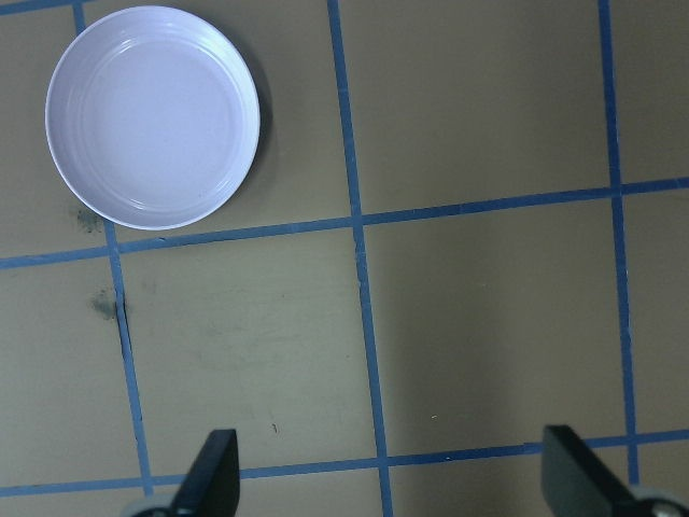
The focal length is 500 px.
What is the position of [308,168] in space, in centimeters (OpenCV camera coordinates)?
(-4.0, -8.2, 46.8)

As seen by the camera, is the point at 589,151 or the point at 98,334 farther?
the point at 98,334

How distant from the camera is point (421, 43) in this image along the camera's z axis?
45.3 cm

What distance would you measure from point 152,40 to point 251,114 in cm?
11.8

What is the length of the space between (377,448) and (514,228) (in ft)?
0.817

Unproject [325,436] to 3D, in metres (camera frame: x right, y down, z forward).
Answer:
(-0.024, 0.178, 0.488)

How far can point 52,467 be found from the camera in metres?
0.506

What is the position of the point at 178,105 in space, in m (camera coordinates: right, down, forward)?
(-0.161, -0.141, 0.466)

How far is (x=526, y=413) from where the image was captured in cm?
47.7

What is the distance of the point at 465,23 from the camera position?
0.450 meters

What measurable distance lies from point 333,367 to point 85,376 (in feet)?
0.815

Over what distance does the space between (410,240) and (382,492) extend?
0.820ft

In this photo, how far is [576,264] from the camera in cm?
46.3

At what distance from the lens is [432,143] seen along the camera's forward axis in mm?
460

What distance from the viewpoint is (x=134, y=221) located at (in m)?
0.458

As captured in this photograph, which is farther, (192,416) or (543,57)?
(192,416)

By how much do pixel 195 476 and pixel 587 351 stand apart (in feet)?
1.439

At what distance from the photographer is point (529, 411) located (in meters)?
0.476

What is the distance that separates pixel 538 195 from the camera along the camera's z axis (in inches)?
18.08

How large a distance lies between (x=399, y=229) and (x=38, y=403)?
40.3cm
